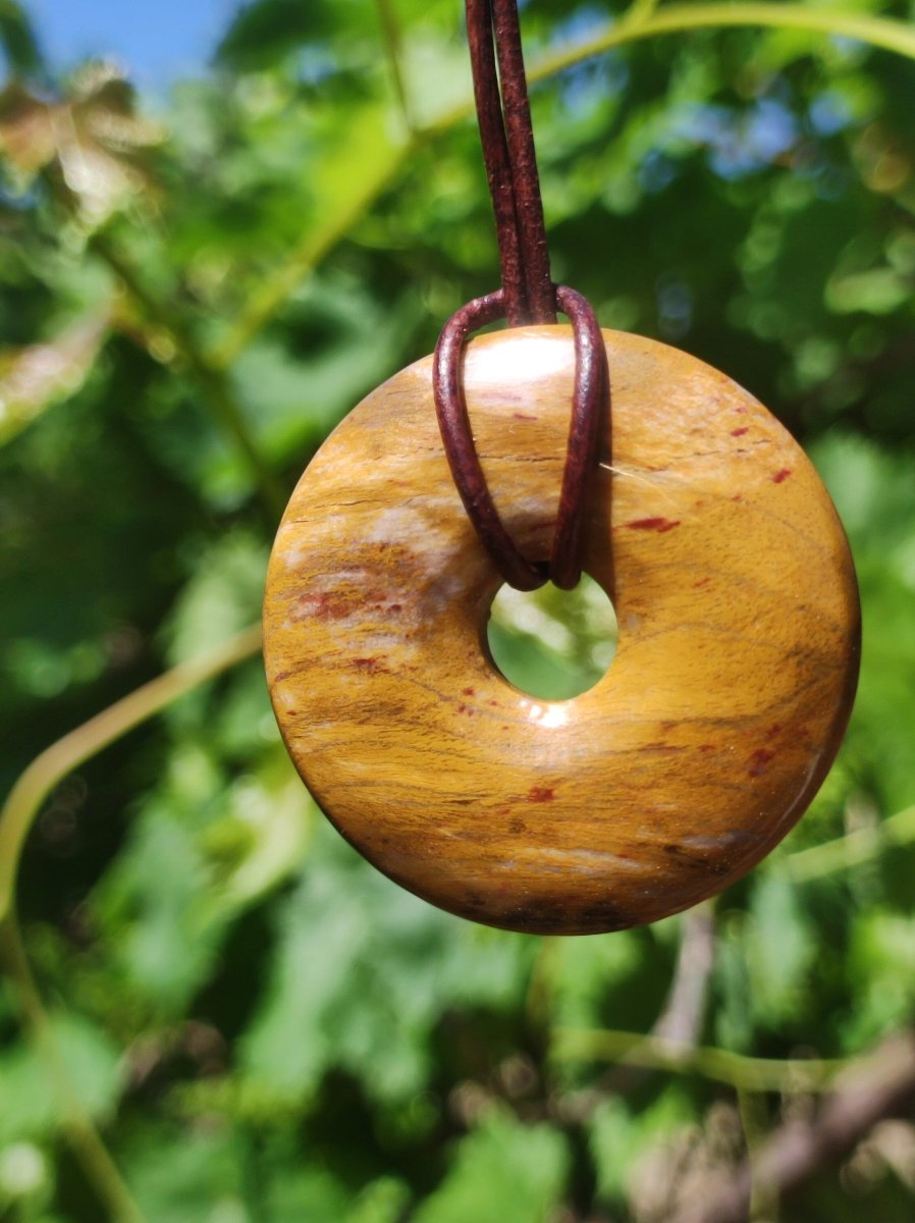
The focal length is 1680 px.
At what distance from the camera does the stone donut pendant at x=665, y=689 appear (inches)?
Somewhere near 4.3 in.
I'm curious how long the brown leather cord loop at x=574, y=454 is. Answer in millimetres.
around 20 mm
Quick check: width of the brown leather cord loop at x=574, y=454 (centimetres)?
It's about 1.0 cm across.
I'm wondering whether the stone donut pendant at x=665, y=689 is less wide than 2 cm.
nope
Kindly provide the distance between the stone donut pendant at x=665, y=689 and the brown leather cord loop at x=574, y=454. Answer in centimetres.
Close to 1.6 cm.
